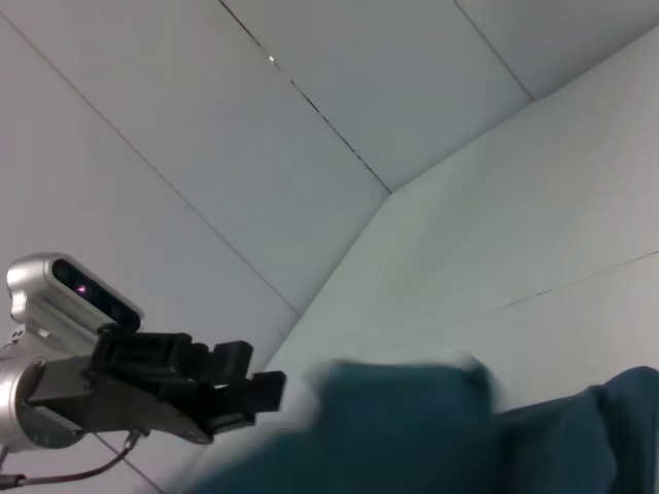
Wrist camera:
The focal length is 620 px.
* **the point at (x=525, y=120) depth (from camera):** 1056 mm.
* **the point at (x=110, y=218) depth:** 1038 mm.
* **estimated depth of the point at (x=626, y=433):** 357 mm.
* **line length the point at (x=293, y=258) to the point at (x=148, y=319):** 316 mm.
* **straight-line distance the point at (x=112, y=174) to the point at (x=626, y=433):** 922 mm.
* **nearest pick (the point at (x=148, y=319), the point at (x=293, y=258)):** The point at (x=148, y=319).
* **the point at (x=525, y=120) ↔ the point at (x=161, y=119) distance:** 649 mm.
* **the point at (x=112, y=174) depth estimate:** 1065 mm.
